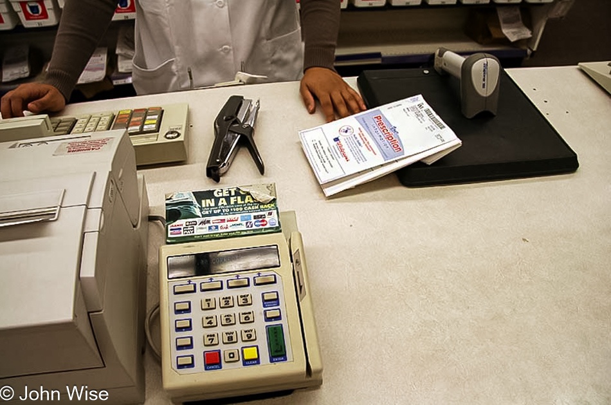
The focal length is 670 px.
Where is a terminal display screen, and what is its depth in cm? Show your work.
Location: (222, 262)
Edges: (168, 267), (279, 255)
Apparent size = sqrt((279 - 168)^2 + (267 - 255)^2) = 112 px
Actual size ≈ 12.4 cm
Depth = focal length * actual size / apparent size = 670 * 12.4 / 112 = 74.2 cm
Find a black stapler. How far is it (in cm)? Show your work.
Location: (233, 135)
Edges: (218, 181), (246, 98)
Apparent size = sqrt((246 - 218)^2 + (181 - 98)^2) = 88 px
Actual size ≈ 13.1 cm
Depth = focal length * actual size / apparent size = 670 * 13.1 / 88 = 99.7 cm
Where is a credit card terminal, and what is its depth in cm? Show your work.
Location: (237, 317)
Edges: (210, 398), (281, 212)
Apparent size = sqrt((281 - 210)^2 + (398 - 212)^2) = 199 px
Actual size ≈ 21.1 cm
Depth = focal length * actual size / apparent size = 670 * 21.1 / 199 = 71.0 cm
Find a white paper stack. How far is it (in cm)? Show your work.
Location: (376, 143)
Edges: (309, 160), (447, 125)
Apparent size = sqrt((447 - 309)^2 + (160 - 125)^2) = 142 px
Actual size ≈ 20.5 cm
Depth = focal length * actual size / apparent size = 670 * 20.5 / 142 = 96.7 cm
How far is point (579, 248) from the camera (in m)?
0.866
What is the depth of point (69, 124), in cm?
99.1
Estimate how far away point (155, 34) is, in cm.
126.1
